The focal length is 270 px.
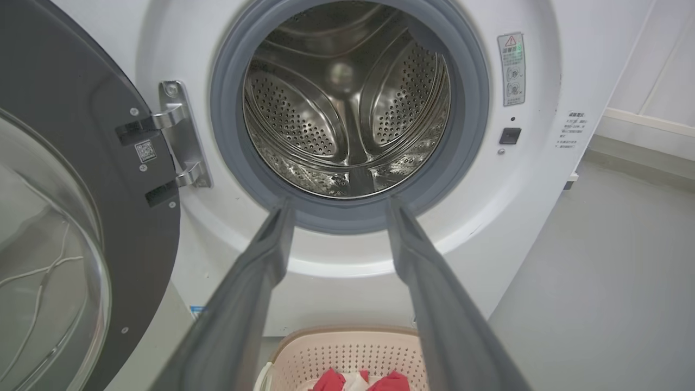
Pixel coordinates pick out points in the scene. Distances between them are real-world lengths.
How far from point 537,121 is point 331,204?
0.32 metres

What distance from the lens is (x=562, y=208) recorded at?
0.97 metres

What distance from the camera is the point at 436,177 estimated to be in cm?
38.8

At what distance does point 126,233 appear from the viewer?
0.28m

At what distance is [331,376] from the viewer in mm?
497

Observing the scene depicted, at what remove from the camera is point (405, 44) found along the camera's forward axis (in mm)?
626

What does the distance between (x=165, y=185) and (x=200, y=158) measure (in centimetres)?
5.9

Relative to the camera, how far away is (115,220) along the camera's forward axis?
0.873 ft

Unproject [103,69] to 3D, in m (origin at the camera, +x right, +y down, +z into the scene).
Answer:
(-0.212, -0.104, 0.226)

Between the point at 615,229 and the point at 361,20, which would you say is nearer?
the point at 361,20

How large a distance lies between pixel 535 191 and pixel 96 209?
1.700 feet

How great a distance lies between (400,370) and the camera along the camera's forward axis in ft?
1.67

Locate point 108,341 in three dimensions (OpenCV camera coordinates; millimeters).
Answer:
(-259, 169, 280)

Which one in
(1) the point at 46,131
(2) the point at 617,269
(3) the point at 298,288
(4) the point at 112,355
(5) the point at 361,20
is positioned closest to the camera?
(1) the point at 46,131

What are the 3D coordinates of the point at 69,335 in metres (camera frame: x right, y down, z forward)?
(-0.267, 0.144, 0.244)

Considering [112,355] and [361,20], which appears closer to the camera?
[112,355]

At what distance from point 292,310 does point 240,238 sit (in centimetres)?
18.9

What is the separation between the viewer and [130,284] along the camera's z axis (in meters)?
0.29

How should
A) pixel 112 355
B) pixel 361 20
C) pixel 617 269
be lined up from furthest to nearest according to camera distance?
pixel 617 269 → pixel 361 20 → pixel 112 355

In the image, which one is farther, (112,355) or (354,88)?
(354,88)

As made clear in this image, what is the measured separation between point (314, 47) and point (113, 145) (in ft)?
1.60

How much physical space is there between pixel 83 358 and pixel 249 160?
0.26 metres

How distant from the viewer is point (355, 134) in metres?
0.75
